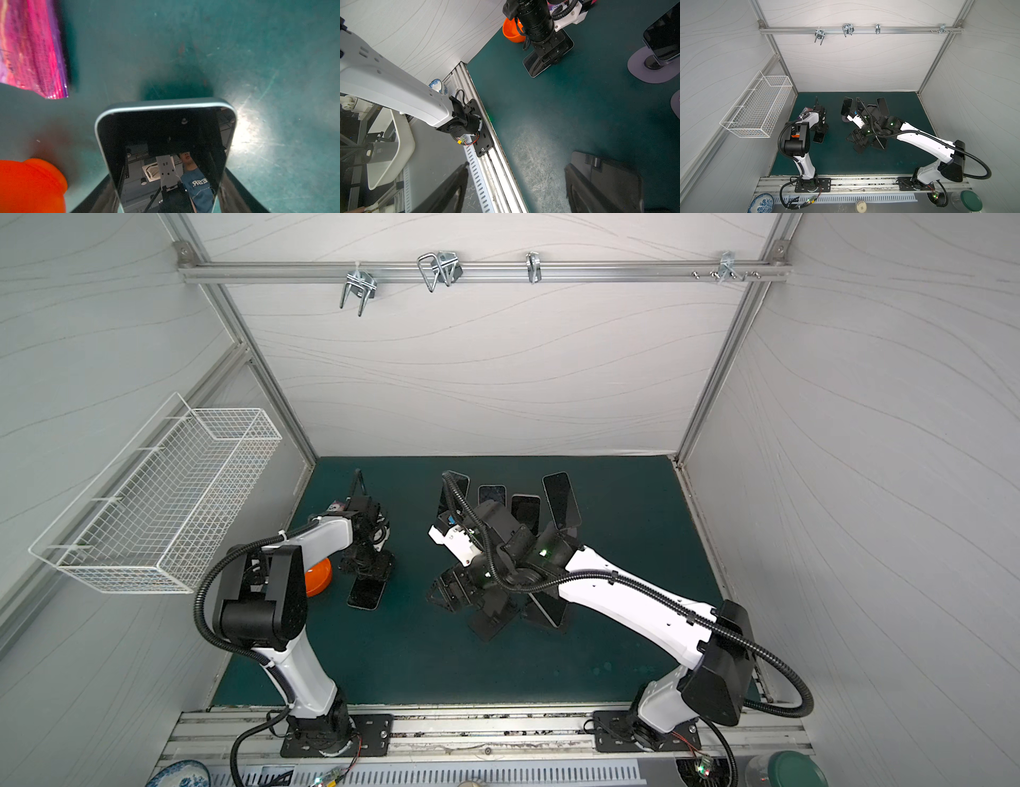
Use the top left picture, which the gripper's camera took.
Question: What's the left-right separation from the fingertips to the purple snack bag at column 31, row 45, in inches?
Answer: 3.0 to the left

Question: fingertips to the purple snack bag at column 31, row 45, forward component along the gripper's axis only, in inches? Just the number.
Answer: 0.5

